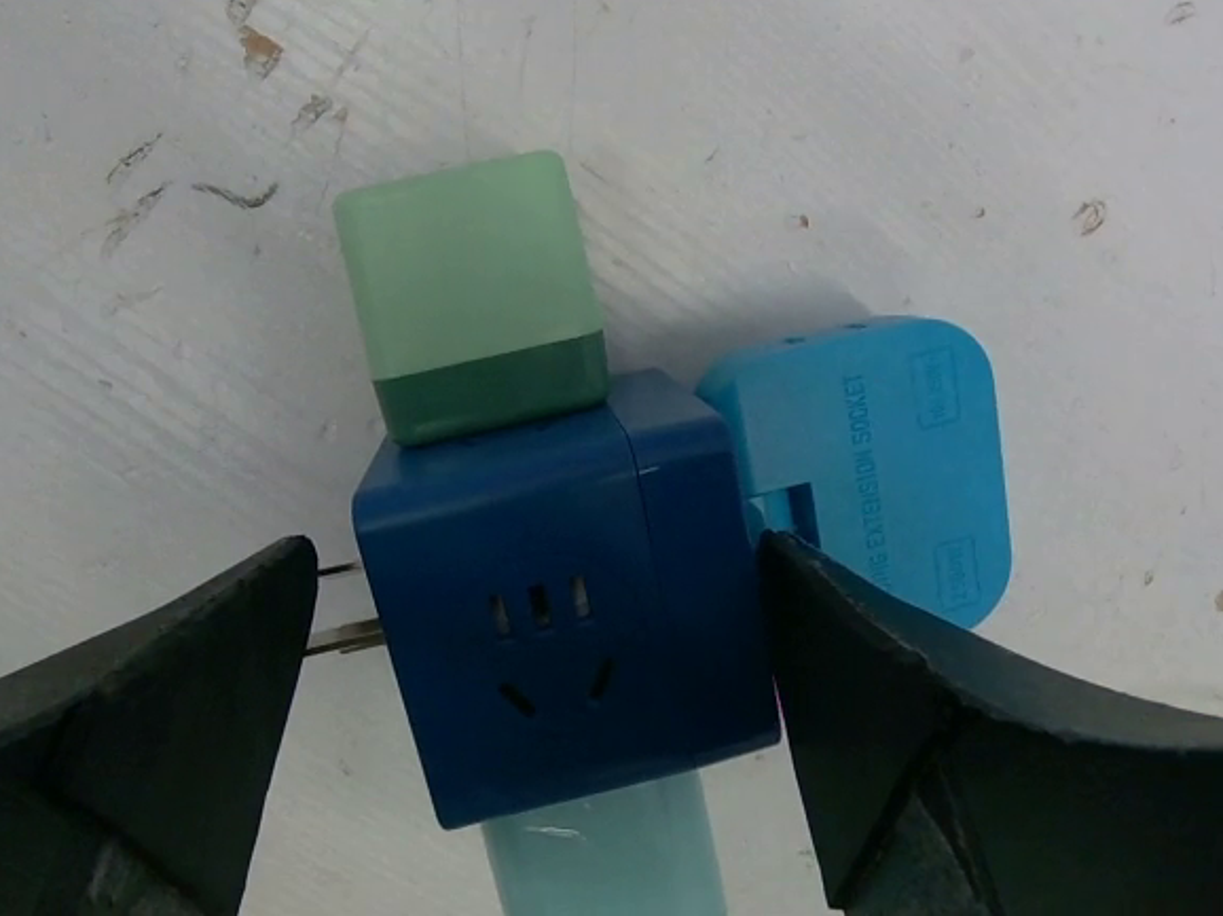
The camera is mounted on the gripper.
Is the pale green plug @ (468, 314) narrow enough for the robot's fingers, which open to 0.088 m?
Yes

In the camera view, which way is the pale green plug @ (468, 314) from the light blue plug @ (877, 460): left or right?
Left

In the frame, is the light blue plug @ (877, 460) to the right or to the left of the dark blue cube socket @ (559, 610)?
Right

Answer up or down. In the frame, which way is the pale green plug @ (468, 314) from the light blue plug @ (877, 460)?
Up

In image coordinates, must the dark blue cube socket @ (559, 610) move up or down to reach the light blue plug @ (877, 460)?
Up

